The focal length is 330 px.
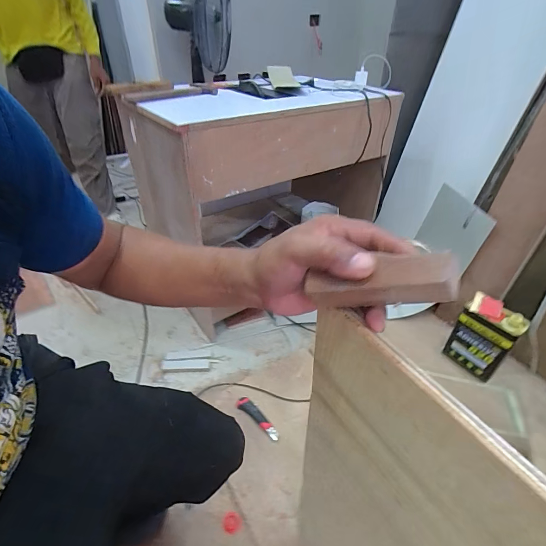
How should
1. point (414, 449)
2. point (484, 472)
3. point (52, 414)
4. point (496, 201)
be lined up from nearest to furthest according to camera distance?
point (484, 472)
point (414, 449)
point (52, 414)
point (496, 201)

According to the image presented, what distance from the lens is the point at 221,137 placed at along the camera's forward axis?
2.882ft

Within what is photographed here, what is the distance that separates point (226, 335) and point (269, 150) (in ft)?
2.477

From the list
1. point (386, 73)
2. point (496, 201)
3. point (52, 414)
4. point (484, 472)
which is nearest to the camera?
point (484, 472)

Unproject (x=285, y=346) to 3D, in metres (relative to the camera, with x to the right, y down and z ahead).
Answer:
(0.051, 0.294, 1.298)

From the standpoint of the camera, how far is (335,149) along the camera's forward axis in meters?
1.121

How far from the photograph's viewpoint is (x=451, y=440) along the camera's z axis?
0.221 m

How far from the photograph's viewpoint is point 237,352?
1.264 meters

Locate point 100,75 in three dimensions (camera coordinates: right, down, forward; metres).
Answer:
(-0.843, -0.963, 1.595)

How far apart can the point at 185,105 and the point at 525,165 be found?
1.118m

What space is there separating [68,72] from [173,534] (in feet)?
6.469

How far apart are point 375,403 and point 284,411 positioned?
79.6cm

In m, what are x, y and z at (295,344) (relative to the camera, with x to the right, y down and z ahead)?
(0.090, 0.284, 1.305)

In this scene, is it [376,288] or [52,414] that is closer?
[376,288]

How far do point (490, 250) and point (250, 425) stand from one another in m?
0.984

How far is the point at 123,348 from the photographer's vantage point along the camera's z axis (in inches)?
51.59

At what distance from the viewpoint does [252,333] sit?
137.2 centimetres

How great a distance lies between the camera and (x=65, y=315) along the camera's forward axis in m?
1.363

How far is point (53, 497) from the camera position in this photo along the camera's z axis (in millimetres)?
428

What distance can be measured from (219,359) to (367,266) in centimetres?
109.1

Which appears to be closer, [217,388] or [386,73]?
[217,388]

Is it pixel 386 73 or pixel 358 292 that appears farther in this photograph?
pixel 386 73

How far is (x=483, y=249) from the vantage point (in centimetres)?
113.9
